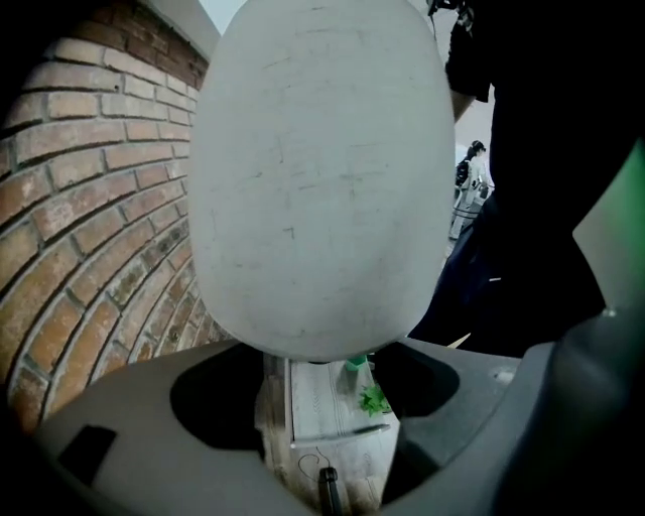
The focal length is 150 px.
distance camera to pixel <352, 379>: 0.444 metres
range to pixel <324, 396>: 0.400 metres
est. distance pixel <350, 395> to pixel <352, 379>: 0.056 metres
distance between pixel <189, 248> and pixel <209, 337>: 0.317 metres
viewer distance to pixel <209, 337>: 0.441 metres
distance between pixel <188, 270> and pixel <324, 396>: 0.594 metres
